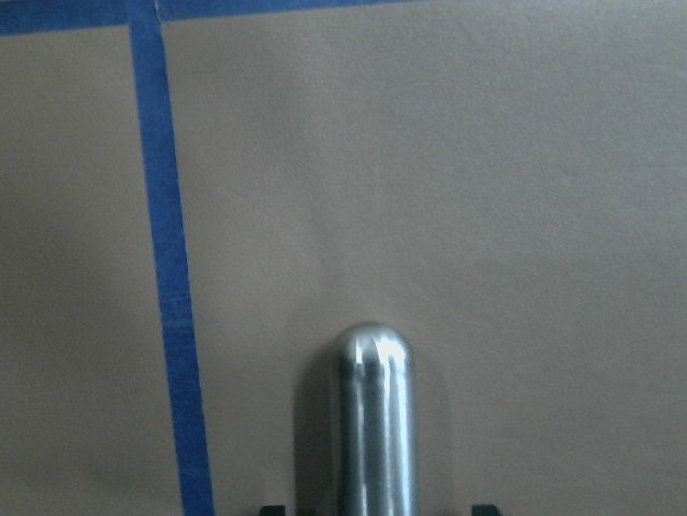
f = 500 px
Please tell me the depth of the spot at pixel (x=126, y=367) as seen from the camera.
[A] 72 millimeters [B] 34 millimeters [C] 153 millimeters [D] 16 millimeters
C
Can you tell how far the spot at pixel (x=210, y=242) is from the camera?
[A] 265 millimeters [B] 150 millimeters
B
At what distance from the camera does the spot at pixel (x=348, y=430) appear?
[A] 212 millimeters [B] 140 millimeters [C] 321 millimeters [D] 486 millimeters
B
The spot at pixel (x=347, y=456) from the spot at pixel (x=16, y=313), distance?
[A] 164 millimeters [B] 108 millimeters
B
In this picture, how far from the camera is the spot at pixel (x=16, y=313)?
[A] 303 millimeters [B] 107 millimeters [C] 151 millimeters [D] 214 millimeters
C
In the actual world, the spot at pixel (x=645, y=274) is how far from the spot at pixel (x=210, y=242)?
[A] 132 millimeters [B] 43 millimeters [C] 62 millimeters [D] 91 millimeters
A
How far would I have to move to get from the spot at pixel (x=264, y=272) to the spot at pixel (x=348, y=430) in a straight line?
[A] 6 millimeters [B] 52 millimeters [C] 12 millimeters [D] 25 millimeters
B
